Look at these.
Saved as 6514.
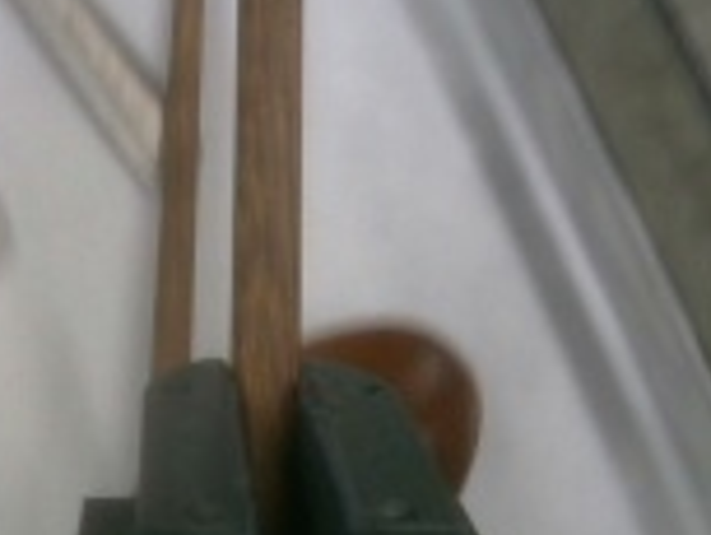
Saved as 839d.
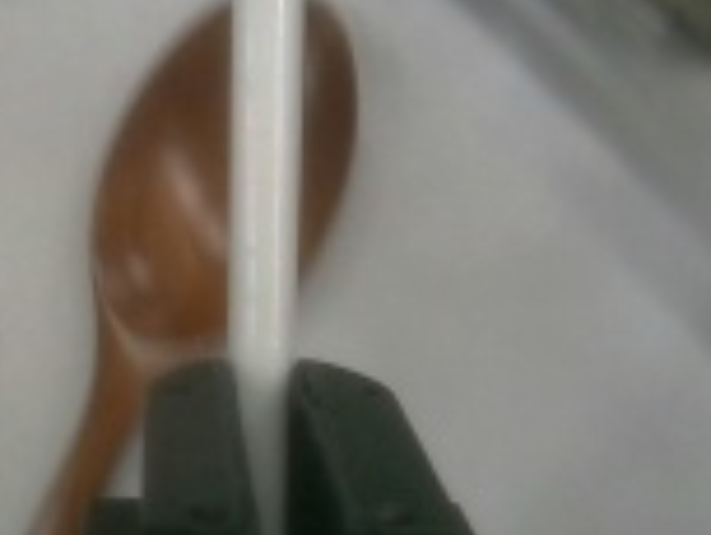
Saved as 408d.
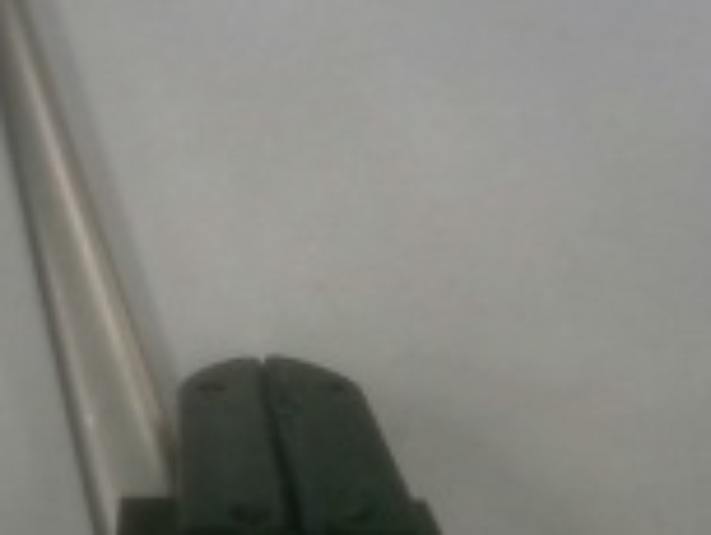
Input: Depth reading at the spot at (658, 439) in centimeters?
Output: It's 11.5 centimeters away.
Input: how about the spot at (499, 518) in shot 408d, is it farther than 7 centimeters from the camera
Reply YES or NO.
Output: YES
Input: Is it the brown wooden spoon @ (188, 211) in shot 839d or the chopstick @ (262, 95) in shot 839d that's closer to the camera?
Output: The chopstick sits closer.
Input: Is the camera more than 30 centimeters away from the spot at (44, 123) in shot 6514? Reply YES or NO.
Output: NO
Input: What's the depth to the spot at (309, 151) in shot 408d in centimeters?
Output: About 12.4 centimeters from the camera.
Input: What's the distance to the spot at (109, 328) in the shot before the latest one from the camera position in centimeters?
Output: Estimated at 17.1 centimeters.
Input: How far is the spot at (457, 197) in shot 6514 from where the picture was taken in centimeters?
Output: It's about 19.3 centimeters away.
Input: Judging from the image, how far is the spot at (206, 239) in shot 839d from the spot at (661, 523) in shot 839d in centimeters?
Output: approx 9.4 centimeters
